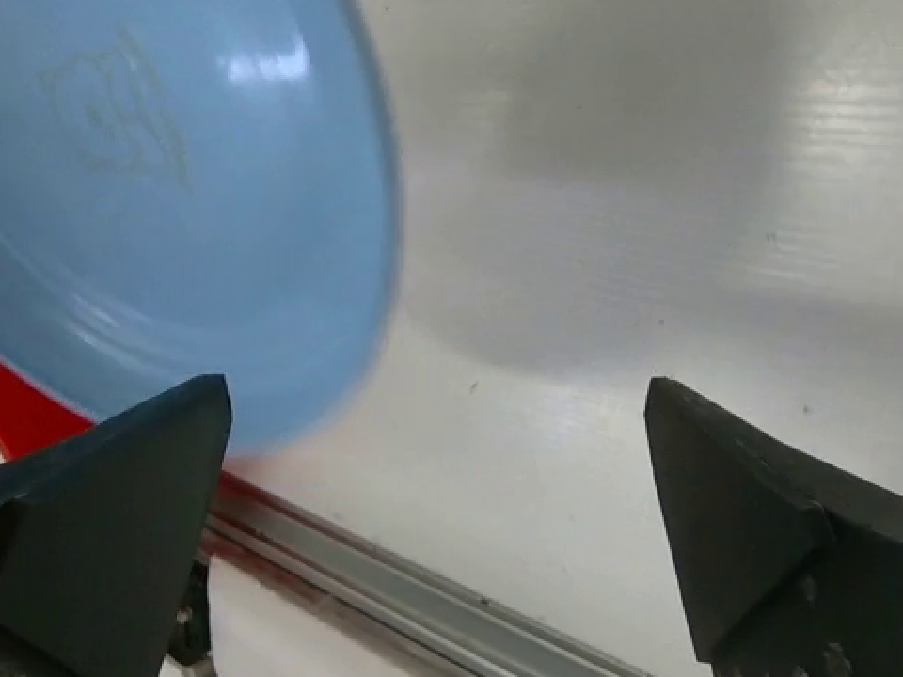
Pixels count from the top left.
The straight-line distance between the gripper tips and the blue plate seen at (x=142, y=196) is 108 mm.
